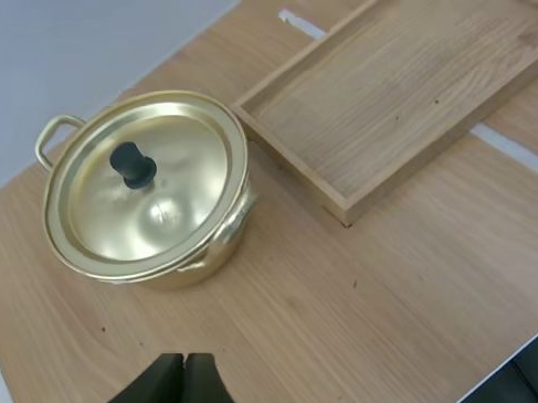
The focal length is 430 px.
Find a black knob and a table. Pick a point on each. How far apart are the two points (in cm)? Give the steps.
Black knob: at (135, 163), depth ≈ 26.9 cm
Table: at (313, 320), depth ≈ 29.4 cm
Gap in the image plane ≈ 15.4 cm
Depth gap = 29.4 - 26.9 = 2.5 cm
Distance = √(gap in the image plane² + depth gap²) = √(15.4² + 2.5²) = 15.6 cm
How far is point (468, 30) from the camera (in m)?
0.330
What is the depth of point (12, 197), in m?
0.389
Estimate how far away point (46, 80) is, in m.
0.427
